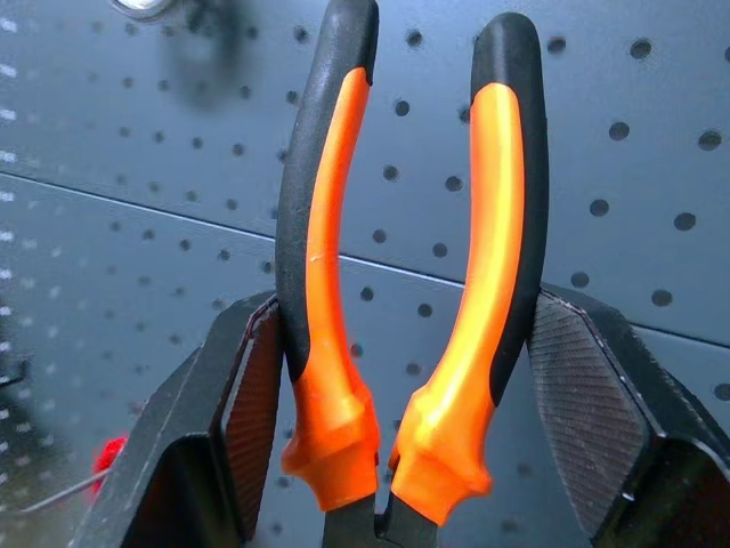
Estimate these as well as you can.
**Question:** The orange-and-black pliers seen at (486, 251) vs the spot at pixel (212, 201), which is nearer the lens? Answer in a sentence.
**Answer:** Of the spot at pixel (212, 201) and the orange-and-black pliers seen at (486, 251), the one nearer the lens is the orange-and-black pliers seen at (486, 251).

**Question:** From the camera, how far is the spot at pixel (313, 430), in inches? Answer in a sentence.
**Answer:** The estimated depth of the spot at pixel (313, 430) from the camera is 3.1 inches.

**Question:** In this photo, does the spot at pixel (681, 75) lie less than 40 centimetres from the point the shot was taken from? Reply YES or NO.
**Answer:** YES.

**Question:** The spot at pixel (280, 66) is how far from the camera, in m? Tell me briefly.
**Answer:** The depth of the spot at pixel (280, 66) is 0.212 metres.

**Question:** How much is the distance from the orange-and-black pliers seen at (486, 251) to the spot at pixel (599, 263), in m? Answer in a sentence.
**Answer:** The orange-and-black pliers seen at (486, 251) and the spot at pixel (599, 263) sit about 0.115 metres from each other.

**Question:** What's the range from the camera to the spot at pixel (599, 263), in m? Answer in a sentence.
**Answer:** From the lens, the spot at pixel (599, 263) is about 0.174 metres away.

